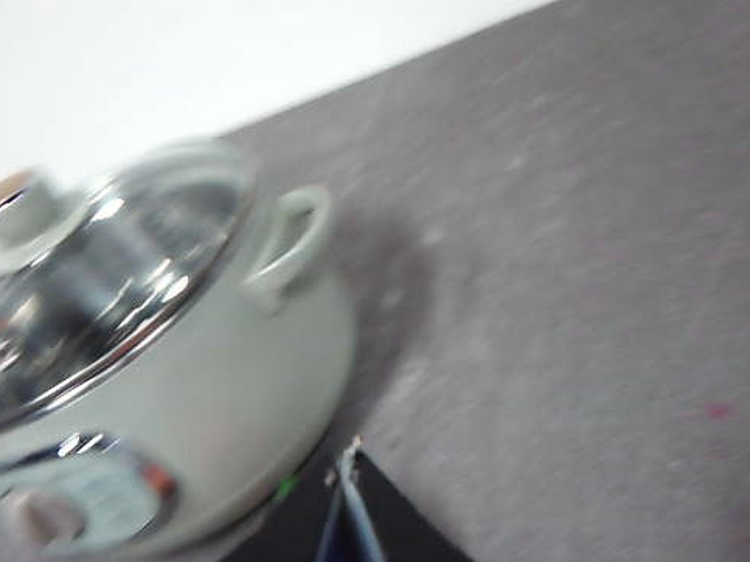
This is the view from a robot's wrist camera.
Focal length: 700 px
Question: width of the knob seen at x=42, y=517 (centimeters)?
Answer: I'd estimate 4.0 centimeters.

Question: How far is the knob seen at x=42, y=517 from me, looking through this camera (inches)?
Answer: About 13.2 inches.

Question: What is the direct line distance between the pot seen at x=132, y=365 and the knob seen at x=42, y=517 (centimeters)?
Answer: ~9.2 centimeters

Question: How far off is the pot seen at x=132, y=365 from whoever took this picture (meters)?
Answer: Around 0.309 meters.

